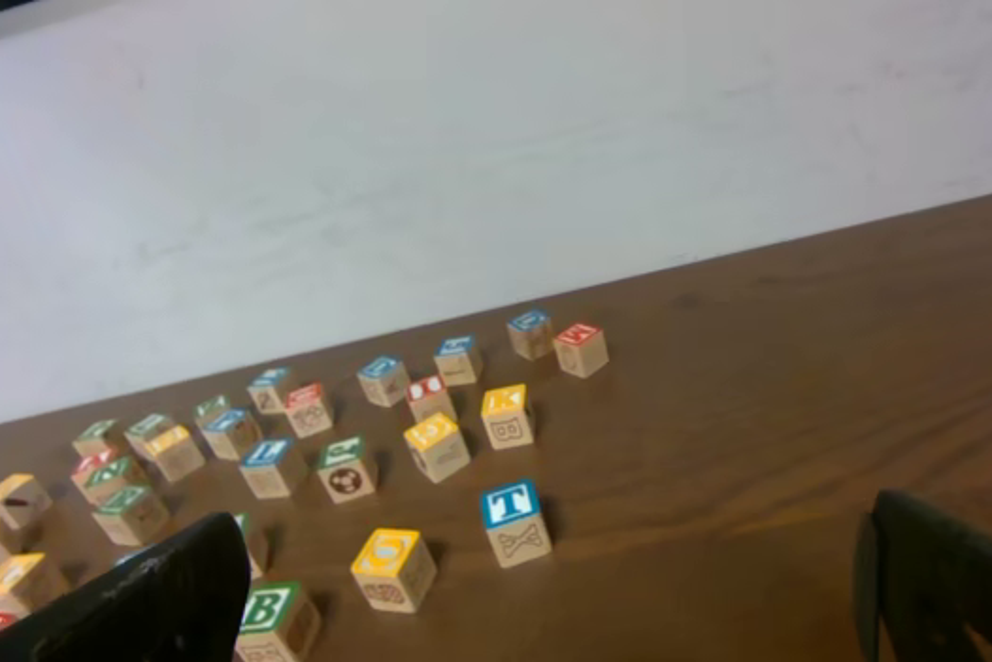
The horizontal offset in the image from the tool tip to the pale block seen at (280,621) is 5 in left.
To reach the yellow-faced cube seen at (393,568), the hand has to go left.
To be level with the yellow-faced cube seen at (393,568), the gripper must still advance 6 in.
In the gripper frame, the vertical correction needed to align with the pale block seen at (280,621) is 7 in down.
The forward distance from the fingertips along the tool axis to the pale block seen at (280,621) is 6 in.
